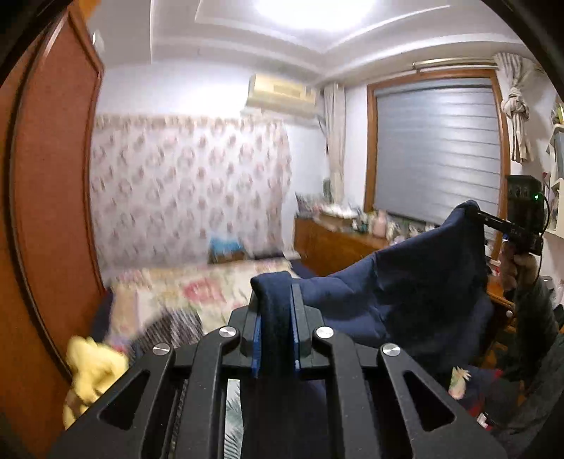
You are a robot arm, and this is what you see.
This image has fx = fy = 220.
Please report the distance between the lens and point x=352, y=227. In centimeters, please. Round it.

202 centimeters

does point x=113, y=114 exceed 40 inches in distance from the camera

yes

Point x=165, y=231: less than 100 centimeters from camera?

no

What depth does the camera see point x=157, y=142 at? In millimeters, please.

1641 millimeters

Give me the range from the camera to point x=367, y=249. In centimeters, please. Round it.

167 centimeters

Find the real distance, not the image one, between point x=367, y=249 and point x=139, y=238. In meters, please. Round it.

2.05 meters

